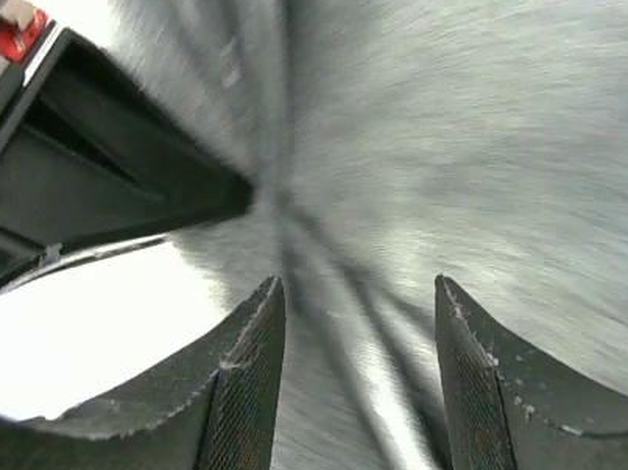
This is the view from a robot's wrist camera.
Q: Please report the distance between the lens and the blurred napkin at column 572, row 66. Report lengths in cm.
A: Somewhere near 14 cm.
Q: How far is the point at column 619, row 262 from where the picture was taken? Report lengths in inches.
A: Its depth is about 6 in.
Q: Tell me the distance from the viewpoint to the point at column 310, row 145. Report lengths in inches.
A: Somewhere near 8 in.
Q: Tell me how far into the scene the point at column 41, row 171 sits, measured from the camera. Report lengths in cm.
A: Its depth is about 18 cm.
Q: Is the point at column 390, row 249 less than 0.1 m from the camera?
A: Nope
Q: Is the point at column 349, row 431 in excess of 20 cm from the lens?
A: Yep
